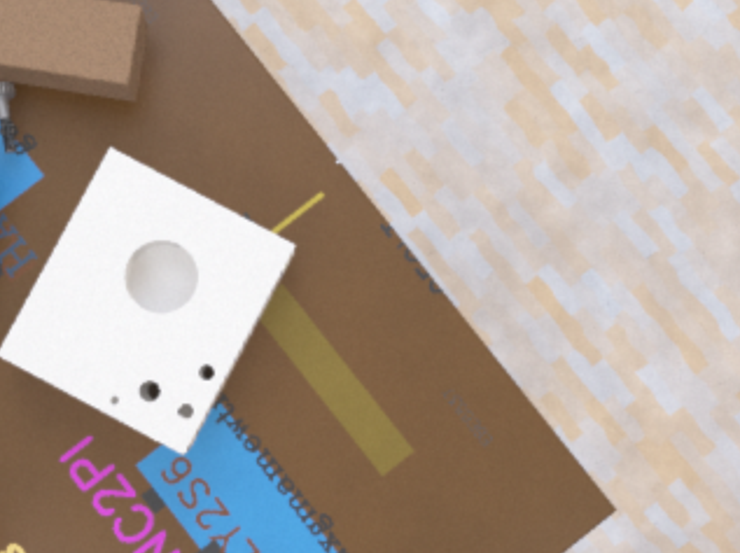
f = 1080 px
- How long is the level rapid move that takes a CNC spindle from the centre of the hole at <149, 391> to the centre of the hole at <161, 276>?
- About 7 centimeters.
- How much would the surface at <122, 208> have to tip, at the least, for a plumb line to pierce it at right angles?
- About 0°.
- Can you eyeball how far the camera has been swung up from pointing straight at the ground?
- About 8°.
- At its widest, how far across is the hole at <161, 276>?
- About 4 centimeters.
